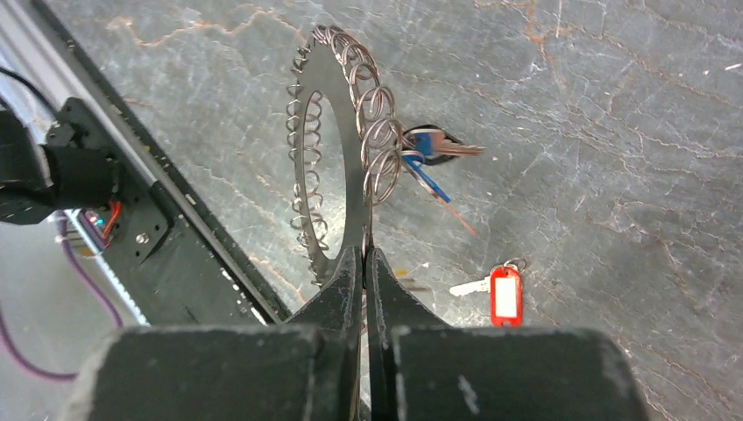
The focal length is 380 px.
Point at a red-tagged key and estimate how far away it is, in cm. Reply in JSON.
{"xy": [506, 309], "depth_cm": 27.8}
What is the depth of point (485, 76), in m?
0.28
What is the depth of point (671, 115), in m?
0.24
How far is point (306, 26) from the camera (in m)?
0.32
